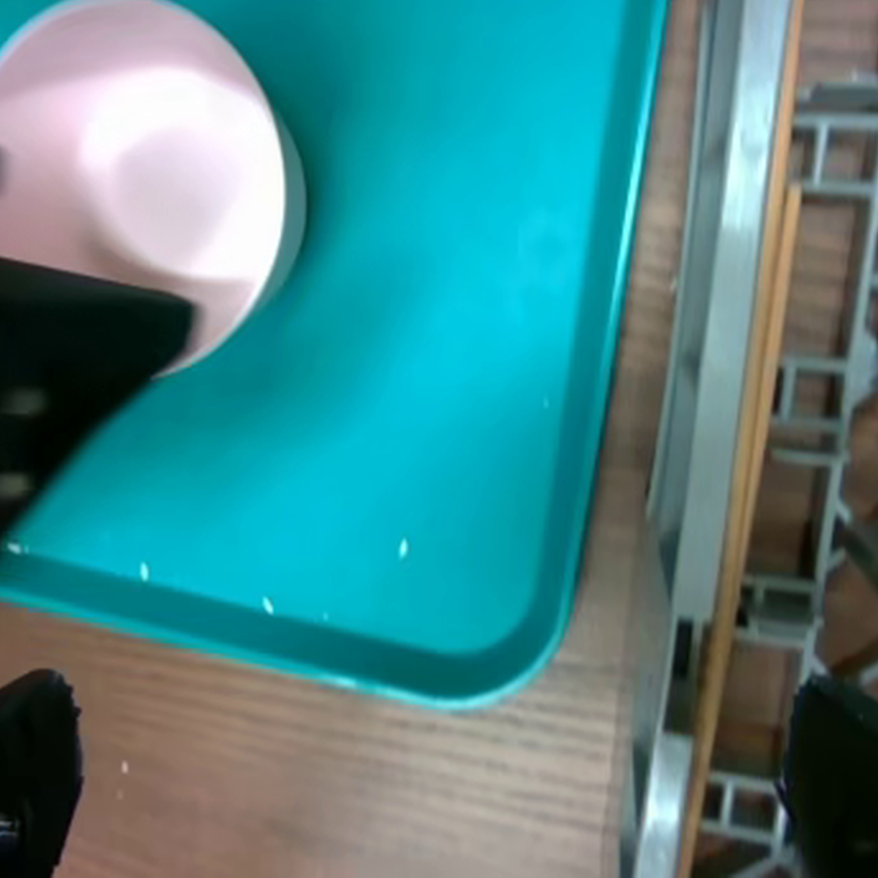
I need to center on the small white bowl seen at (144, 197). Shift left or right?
Left.

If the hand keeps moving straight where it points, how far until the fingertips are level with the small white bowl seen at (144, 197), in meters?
0.245 meters.

